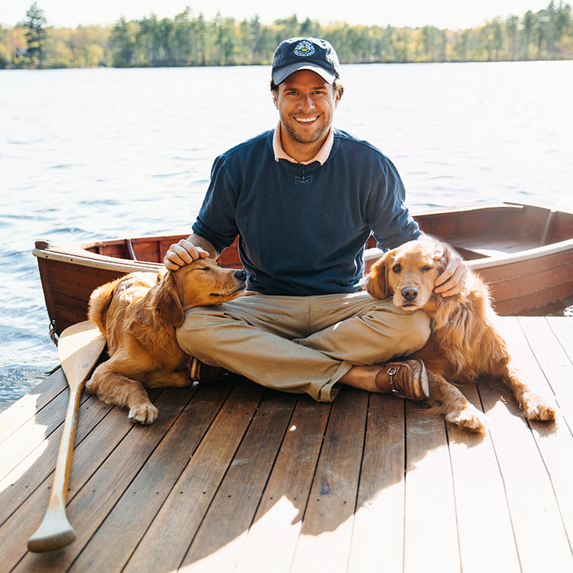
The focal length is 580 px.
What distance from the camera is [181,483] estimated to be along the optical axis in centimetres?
230

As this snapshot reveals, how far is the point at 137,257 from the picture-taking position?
5852 millimetres

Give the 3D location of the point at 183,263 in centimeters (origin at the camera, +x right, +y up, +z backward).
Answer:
(-54, 12, -304)

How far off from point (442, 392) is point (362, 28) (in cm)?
7375

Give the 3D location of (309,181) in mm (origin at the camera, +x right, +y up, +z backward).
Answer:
(124, 579, -3168)

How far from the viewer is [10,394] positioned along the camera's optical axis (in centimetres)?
577

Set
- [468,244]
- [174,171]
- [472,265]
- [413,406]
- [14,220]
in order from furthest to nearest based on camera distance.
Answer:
[174,171] → [14,220] → [468,244] → [472,265] → [413,406]

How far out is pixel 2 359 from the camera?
666 centimetres

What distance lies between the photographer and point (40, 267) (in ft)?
16.8

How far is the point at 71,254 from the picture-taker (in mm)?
4926

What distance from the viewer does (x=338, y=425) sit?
8.78 ft

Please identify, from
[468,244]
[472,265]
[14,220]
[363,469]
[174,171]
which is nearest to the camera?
[363,469]

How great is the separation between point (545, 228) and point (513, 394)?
182 inches

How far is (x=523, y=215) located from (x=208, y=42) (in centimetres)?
7492

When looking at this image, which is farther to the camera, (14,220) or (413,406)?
(14,220)

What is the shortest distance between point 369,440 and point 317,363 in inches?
19.8

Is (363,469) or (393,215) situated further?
(393,215)

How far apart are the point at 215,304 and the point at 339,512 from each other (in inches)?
54.4

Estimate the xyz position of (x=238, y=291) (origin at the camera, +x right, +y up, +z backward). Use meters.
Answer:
(-0.25, -0.03, -3.07)

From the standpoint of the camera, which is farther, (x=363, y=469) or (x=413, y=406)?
(x=413, y=406)

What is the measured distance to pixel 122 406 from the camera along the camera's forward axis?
2.97 meters

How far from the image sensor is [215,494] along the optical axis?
2.21 meters

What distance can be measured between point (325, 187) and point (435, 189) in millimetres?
14406
